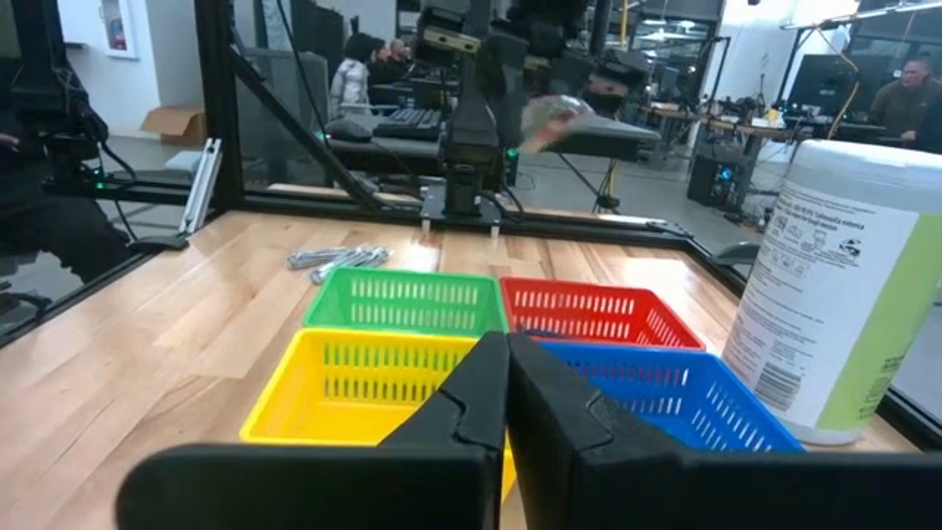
Taking the green tray near (371, 299) as the reference point, is the blue tray near (674, 387) to the right or to the left in the picture? Answer: right
With the gripper held still, toward which side of the image should the red tray near (570, 311) be moved to come in line with it? Answer: left
For horizontal alignment with the stationary gripper, must the yellow tray near (355, 377) be moved to the left? Answer: no
